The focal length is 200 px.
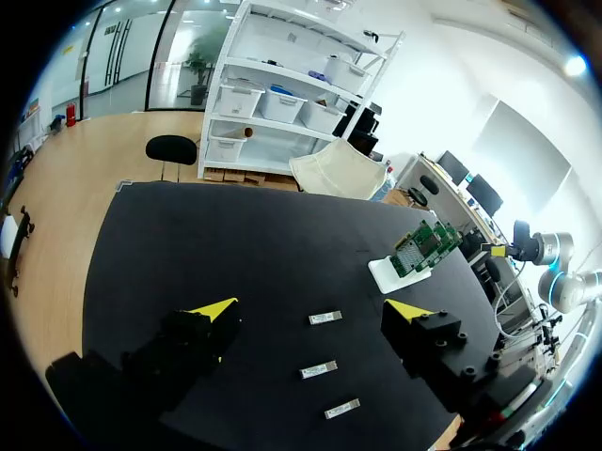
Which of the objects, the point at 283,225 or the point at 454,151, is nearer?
the point at 283,225

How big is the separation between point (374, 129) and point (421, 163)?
58.68 inches

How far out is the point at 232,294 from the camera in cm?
25.9

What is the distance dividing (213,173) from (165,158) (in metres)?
0.722

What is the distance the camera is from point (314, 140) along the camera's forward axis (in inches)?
79.01

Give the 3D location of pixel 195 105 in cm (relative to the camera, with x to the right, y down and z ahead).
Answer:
(-181.9, -196.7, 227.8)

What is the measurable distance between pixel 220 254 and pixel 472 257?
2765 millimetres

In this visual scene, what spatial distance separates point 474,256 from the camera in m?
1.874

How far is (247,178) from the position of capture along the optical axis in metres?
1.597

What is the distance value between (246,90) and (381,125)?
1793 millimetres

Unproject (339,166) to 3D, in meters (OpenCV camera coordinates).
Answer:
(0.215, -0.472, 1.417)

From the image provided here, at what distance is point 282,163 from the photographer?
1.741 meters

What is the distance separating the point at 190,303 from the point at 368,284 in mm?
322

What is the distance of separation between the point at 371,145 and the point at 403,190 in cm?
171.2

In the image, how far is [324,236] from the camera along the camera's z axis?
423 millimetres

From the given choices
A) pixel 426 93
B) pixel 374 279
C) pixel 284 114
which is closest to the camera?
pixel 374 279

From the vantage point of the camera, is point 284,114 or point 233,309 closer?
point 233,309

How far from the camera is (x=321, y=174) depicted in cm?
140.8

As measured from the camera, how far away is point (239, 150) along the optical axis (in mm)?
1373

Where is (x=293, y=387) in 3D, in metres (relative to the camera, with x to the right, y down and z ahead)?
(-0.022, 0.209, 0.200)

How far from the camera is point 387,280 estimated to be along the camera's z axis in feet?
1.322

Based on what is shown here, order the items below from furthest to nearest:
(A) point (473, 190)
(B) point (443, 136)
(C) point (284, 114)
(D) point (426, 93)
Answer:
(B) point (443, 136), (A) point (473, 190), (D) point (426, 93), (C) point (284, 114)

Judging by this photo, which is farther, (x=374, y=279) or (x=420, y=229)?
(x=374, y=279)
